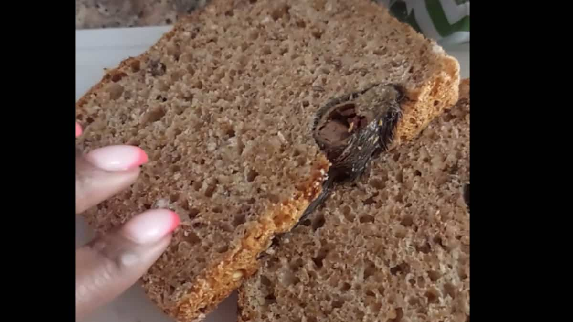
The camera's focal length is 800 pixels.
1. Need depth of the dark rodent body from the camera. Report lengths in inches.
7.4 inches
2. Any idea how far the spot at (174, 133) is from the dark rodent body near (357, 135)? Report lengths in inches.
1.9 inches
3. Please tell me the depth of the spot at (350, 91) as seen from the camera. Report lengths in inches.
7.8 inches
